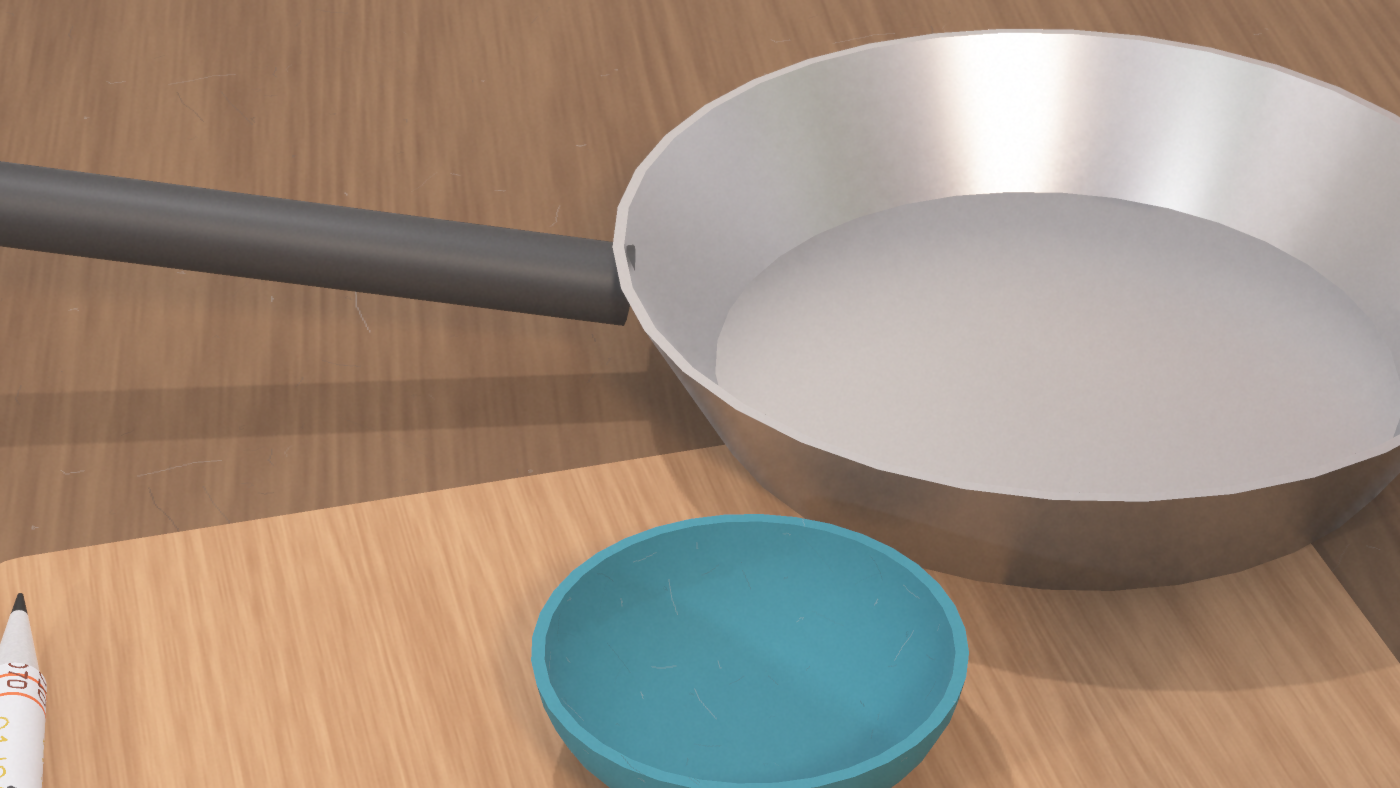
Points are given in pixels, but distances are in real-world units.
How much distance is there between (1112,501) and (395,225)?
20.6 centimetres

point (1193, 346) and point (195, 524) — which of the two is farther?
point (1193, 346)

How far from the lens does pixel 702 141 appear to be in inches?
31.22

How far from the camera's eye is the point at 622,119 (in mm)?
890

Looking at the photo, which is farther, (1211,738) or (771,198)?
(771,198)

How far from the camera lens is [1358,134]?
79.7 centimetres

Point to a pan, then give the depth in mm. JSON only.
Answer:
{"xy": [945, 293], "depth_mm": 792}

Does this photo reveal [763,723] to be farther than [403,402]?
No

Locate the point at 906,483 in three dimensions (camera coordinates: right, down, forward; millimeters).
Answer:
(48, 21, 653)

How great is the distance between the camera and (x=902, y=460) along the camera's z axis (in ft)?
2.38

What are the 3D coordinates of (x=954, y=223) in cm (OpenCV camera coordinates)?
(7.5, -5.0, 82.4)

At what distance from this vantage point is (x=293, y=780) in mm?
631

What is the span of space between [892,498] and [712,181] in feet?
0.53

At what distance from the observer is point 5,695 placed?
63.3cm

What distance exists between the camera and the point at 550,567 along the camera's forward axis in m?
0.69

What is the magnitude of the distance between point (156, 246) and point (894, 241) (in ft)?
0.72

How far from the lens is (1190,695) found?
0.65 meters

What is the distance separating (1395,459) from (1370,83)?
0.879 ft
